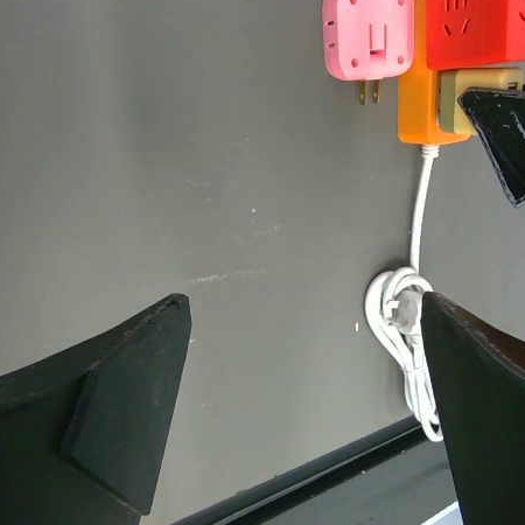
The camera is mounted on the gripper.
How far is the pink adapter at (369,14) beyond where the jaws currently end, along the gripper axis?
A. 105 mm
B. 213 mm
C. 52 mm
B
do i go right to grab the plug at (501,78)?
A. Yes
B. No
A
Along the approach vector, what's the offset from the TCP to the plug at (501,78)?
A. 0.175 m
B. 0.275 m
A
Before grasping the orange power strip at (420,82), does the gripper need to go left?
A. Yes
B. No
B
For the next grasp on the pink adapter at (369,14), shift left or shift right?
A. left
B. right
B
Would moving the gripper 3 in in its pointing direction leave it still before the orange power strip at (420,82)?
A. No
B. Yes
B
